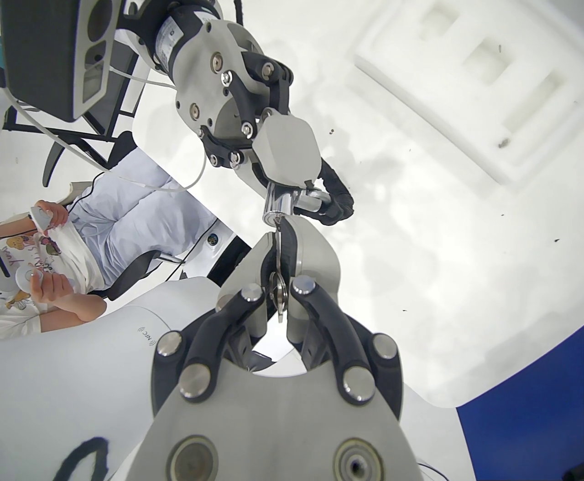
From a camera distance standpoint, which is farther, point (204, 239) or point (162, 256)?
point (204, 239)

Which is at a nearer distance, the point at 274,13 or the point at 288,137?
the point at 288,137

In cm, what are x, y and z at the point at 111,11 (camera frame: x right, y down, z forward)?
(-7.5, -9.5, 8.2)

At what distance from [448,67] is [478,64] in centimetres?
4.0

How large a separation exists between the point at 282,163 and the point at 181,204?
62.1cm

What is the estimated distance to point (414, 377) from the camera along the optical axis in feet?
1.375

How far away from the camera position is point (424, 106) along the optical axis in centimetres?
30.2

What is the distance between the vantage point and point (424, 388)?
0.415 meters

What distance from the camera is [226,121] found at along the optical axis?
0.517 feet

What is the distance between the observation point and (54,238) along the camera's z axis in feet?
2.135

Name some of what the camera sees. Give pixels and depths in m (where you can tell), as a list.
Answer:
- white foam tray [461,90]: 0.285 m
- key [277,290]

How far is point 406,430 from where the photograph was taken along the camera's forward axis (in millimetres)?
1086

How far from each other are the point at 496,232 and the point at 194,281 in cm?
61.3

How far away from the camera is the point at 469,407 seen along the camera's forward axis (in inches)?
16.45

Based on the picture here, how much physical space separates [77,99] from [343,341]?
0.504ft

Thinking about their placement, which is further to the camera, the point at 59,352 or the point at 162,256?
the point at 162,256

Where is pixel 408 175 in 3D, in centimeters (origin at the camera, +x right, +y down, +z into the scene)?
(20.8, -9.7, 36.0)

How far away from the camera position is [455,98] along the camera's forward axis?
0.289m
